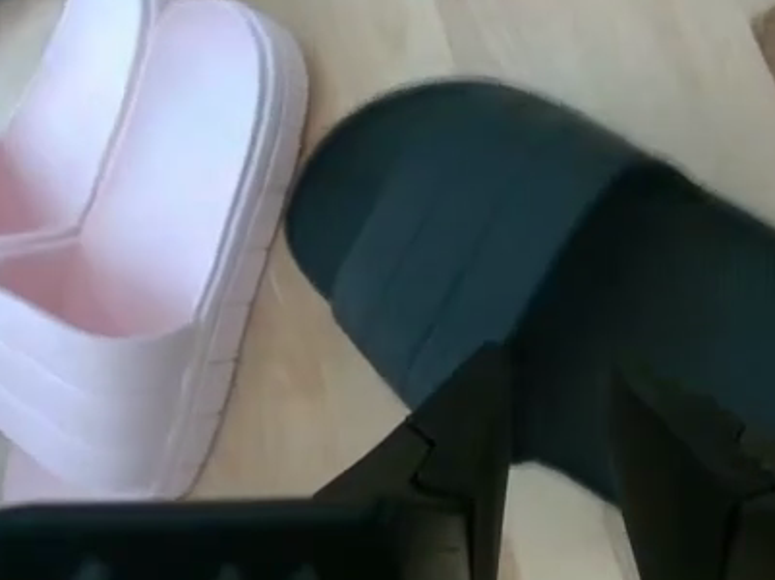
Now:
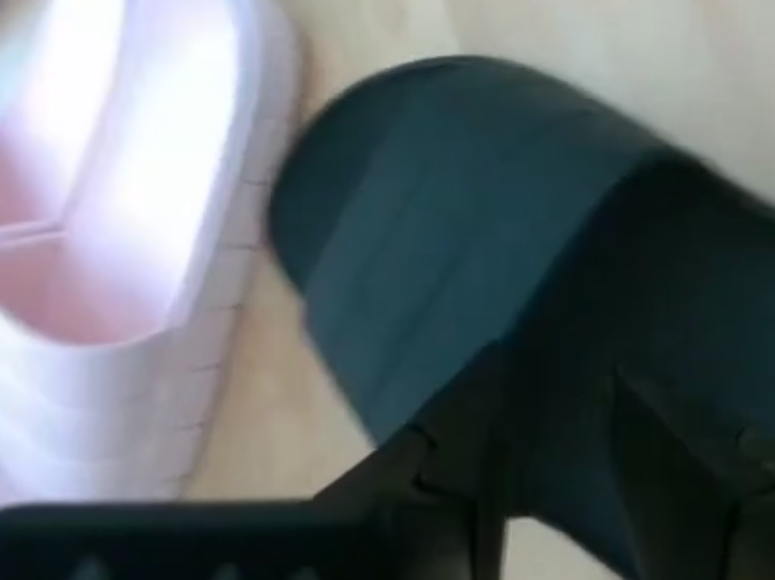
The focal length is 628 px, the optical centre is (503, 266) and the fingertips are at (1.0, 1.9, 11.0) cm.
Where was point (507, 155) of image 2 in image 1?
[513, 163]
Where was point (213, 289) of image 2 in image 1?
[234, 287]
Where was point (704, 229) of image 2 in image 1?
[674, 224]
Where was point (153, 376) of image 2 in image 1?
[178, 367]
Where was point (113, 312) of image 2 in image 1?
[135, 309]
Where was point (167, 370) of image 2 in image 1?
[190, 361]
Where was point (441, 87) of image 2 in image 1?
[451, 107]
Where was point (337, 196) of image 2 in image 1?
[357, 202]
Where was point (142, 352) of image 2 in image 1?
[167, 345]
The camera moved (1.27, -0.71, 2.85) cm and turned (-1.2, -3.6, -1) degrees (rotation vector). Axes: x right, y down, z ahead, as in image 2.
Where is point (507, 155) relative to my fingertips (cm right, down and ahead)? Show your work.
In image 1: (513, 163)
Lens distortion: small
Without the rotation = (513, 163) rotated by (1.2, 3.6, 1) degrees = (555, 150)
Shift in x = 555 − 507 = 48 px
Pixels from centre = 555 − 503 = 52 px
Depth = (focal length × move right − pixels from centre × move ahead) ÷ shift = (628 × 1.27 − 52 × 2.85) ÷ 48 = (797.56 − 148.2) ÷ 48 = 649.36 ÷ 48 = 13.5 cm
Right of the camera = (x − centre x) × depth ÷ focal length = (507 − 503) × 13.5 ÷ 628 = 0.1 cm
Down from the camera = (y − centre y) × depth ÷ focal length = (155 − 266) × 13.5 ÷ 628 = -2.4 cm
From the fingertips = (right, down, depth) − fingertips = (0.1, -2.4, 13.5) − (1.0, 1.9, 11.0) = (-0.9, -4.3, 2.5) cm
Between the fingers? no
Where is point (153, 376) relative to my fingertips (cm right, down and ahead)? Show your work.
In image 1: (178, 367)
Lens distortion: small
Without the rotation = (178, 367) rotated by (1.2, 3.6, 1) degrees = (226, 346)
Shift in x = 226 − 153 = 73 px
Pixels from centre = 226 − 503 = -277 px
Depth = (focal length × move right − pixels from centre × move ahead) ÷ shift = (628 × 1.27 − (-277) × 2.85) ÷ 73 = (797.56 − (-789.45)) ÷ 73 = 1587.01 ÷ 73 = 21.7 cm
Right of the camera ≈ -12.2 cm
Down from the camera ≈ 3.8 cm
From the fingertips = (right, down, depth) − fingertips = (-12.2, 3.8, 21.7) − (1.0, 1.9, 11.0) = (-13.2, 1.9, 10.7) cm
Between the fingers? no
